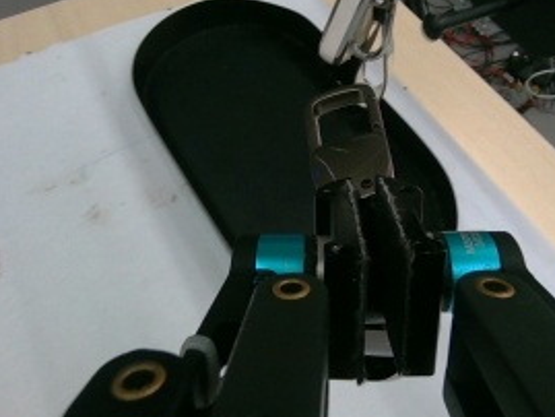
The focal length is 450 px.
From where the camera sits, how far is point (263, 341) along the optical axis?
6.3cm

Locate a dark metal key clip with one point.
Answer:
(349, 143)

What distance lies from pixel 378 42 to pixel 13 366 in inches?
11.47

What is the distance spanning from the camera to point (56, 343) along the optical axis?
0.283 m

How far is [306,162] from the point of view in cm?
33.7

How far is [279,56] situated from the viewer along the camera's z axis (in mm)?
388

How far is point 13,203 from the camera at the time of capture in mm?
331

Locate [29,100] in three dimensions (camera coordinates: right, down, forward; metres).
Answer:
(-0.198, -0.088, 0.377)

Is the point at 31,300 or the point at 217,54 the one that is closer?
the point at 31,300

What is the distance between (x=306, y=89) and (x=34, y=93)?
22.2 cm

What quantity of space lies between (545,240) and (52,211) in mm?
348

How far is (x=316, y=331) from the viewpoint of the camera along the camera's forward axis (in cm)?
6.4

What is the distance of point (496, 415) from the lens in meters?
0.061

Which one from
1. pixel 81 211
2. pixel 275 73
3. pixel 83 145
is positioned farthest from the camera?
pixel 275 73

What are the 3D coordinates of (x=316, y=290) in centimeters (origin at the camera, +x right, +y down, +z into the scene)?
(0.7, 1.3, 7.4)

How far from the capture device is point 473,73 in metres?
0.401

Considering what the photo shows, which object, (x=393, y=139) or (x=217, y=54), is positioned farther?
(x=217, y=54)

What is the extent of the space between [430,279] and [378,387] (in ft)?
0.677
